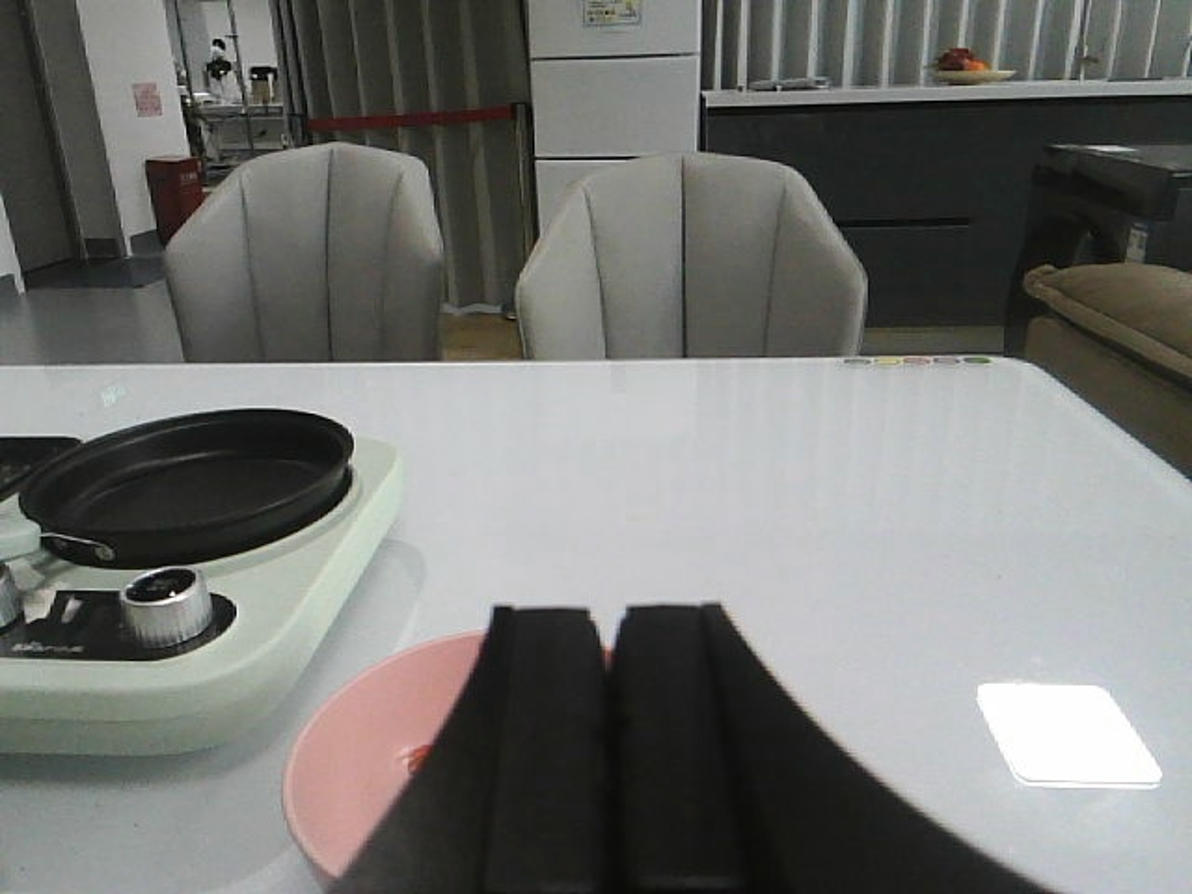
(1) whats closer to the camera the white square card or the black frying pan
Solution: the white square card
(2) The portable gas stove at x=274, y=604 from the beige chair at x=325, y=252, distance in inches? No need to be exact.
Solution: roughly 53 in
